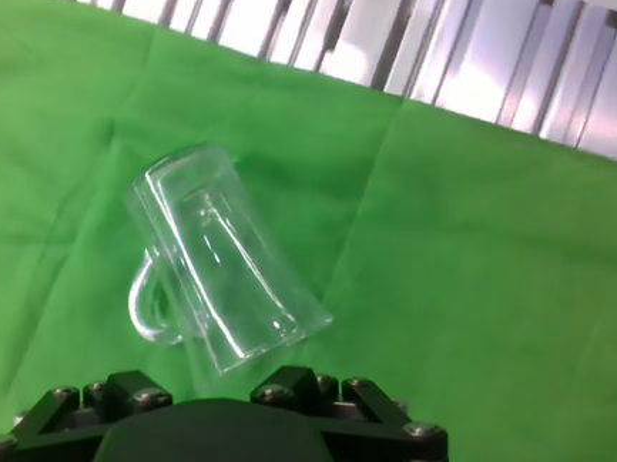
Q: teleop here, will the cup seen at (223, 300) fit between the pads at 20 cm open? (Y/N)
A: Y.
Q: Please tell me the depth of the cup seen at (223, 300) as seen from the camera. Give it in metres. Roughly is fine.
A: 0.41 m.
